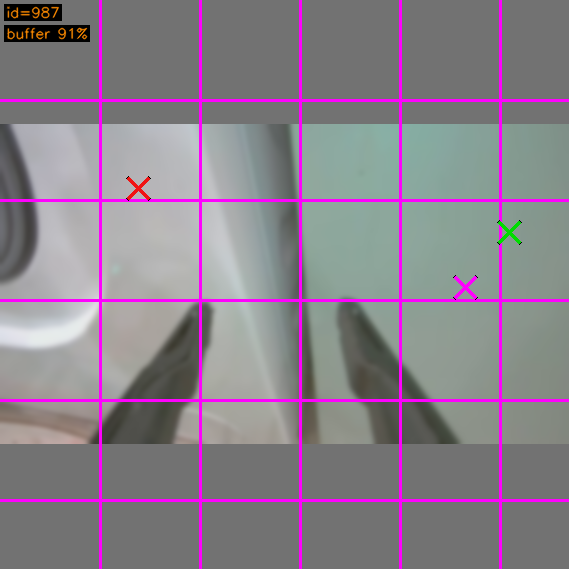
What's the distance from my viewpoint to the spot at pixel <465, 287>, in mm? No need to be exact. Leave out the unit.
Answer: 178
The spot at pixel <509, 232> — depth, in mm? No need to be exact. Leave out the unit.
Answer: 151
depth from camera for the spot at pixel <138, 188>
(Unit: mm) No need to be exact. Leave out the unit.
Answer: 159
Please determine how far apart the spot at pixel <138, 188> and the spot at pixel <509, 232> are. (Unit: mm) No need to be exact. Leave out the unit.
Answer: 188
